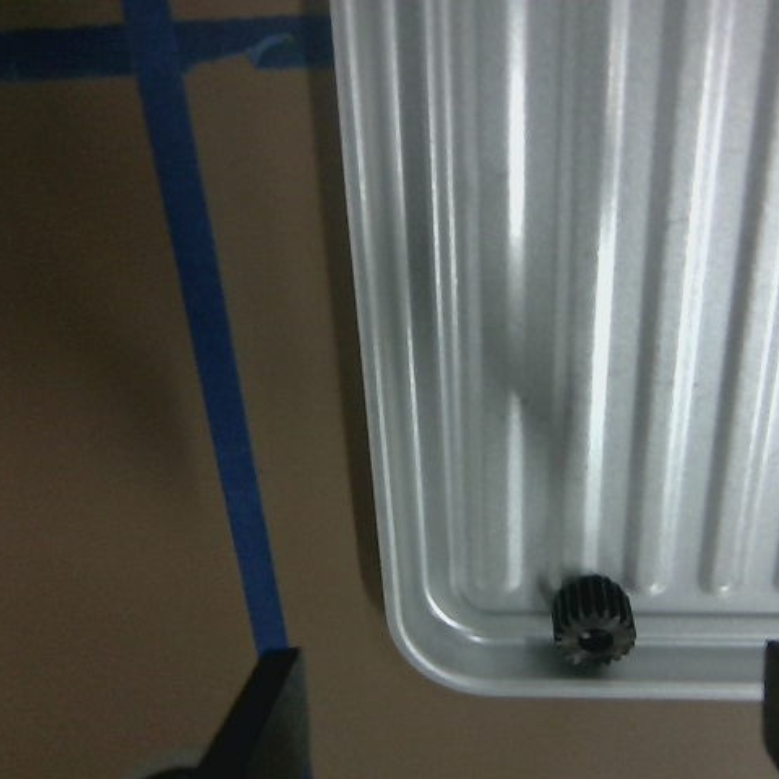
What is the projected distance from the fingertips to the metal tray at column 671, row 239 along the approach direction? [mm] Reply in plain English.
About 18 millimeters, forward only.

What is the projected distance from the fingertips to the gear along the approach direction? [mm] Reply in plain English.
About 42 millimeters, forward only.

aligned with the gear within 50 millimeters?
yes

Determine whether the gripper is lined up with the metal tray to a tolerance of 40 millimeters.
no

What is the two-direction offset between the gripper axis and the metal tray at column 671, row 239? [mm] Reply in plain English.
You'd move 32 millimeters to the right and 90 millimeters up.

